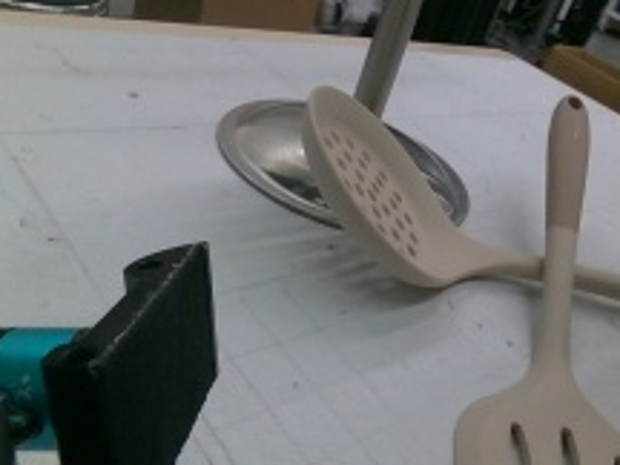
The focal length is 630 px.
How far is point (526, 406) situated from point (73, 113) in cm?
25.2

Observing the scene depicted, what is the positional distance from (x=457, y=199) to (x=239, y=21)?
166.9 cm

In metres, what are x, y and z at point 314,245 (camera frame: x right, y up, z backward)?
(0.003, -0.006, -0.282)

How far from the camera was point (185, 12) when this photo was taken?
179.7 cm

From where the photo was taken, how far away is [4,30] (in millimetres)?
380

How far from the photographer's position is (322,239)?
0.287m

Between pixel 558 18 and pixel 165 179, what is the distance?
3520 mm

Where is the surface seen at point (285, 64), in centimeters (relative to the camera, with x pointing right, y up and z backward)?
(-1.7, 12.4, -47.0)

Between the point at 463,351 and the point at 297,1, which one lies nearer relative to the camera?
the point at 463,351

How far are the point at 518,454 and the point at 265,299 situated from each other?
0.353ft

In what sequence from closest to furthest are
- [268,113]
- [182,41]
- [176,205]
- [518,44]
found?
[176,205], [268,113], [182,41], [518,44]

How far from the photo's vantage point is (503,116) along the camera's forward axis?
1.709 feet

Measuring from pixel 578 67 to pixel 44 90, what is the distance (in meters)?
2.119

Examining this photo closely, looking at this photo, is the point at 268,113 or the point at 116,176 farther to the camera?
the point at 268,113

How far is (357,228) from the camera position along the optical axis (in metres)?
0.238

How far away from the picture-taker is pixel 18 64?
349mm

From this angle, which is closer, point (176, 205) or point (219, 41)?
point (176, 205)

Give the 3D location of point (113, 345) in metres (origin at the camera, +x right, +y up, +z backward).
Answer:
(-0.022, -0.013, -0.071)

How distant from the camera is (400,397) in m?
0.217

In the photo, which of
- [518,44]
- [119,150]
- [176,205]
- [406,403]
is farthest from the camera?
[518,44]

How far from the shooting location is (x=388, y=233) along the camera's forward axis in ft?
0.894

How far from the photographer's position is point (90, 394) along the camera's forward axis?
6.7 cm

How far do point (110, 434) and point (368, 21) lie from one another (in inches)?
101.31
